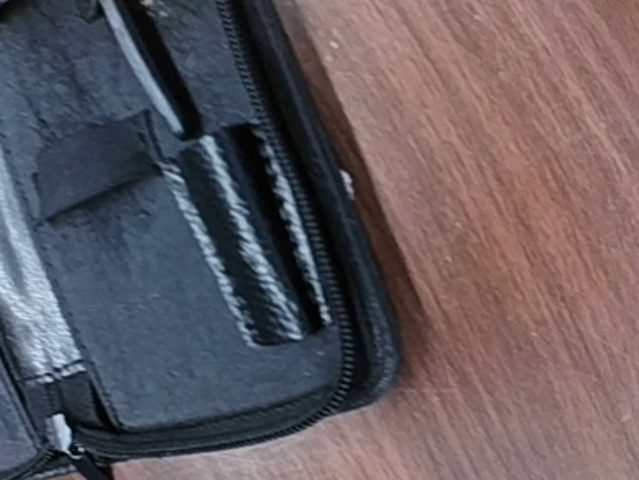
distance from camera to the spot at [62, 64]? Measure in cm. Answer: about 14.1 cm
Checking: how far is the spot at [355, 314] from my camera right now? Measure in cm. Answer: about 13.9 cm
The spot at [475, 383] to the spot at [499, 49], how far? Measure in cm. Answer: about 9.0 cm
distance camera the spot at [475, 383]
Measure in cm. Answer: about 14.5 cm
Say whether the spot at [521, 462] is located less than 7.6 cm from the camera that shot this. Yes or no? Answer: no
